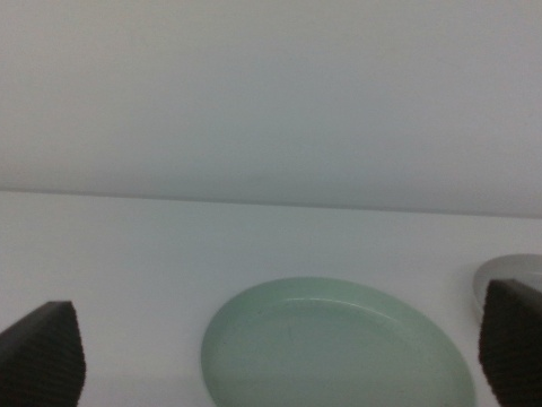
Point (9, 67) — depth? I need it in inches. 21.0 in.
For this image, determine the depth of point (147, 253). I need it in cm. 47.0 cm.
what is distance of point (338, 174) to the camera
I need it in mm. 616 mm.
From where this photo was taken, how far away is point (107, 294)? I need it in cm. 41.0 cm.
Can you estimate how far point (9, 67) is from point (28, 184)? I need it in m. 0.136 m.
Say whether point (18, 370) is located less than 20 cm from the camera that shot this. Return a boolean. True
